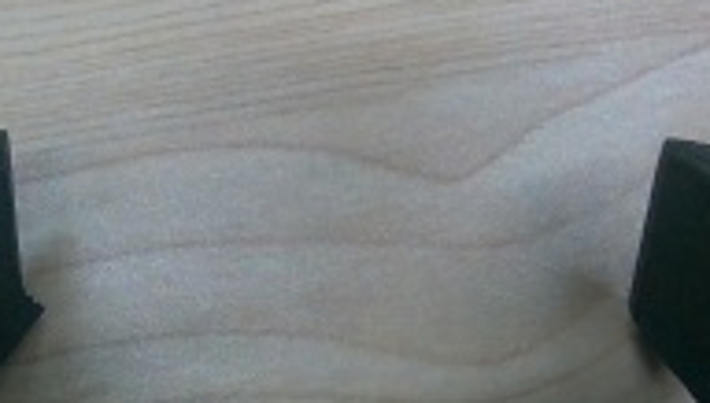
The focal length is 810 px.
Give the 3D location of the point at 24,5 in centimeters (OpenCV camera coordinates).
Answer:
(-5.7, -3.4, 13.1)

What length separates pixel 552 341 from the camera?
0.12m

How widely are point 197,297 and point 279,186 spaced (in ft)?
0.07

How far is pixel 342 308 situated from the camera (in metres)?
0.12

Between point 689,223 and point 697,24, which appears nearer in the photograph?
point 689,223

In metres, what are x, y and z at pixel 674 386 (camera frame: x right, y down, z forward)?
(0.046, 0.026, 0.124)

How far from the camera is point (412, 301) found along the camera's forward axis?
0.401 feet

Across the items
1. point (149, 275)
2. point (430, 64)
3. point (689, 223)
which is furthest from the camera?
point (430, 64)

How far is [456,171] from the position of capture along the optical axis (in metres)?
0.13

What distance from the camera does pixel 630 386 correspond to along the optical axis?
123 millimetres

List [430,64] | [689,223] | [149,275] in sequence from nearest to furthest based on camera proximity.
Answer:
[689,223]
[149,275]
[430,64]

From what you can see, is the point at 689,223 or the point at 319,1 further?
the point at 319,1

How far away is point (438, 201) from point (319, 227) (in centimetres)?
1.9

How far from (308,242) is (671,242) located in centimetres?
5.0

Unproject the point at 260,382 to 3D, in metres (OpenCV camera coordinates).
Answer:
(-0.014, 0.026, 0.115)

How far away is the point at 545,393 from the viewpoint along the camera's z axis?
120mm

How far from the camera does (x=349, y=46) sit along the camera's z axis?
138 millimetres

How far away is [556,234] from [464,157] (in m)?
0.02

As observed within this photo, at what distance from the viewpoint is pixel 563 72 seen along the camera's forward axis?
14.1 cm

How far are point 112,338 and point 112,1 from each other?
0.193ft

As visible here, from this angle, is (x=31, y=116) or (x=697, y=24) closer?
(x=31, y=116)

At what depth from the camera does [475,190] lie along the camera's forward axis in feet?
0.43
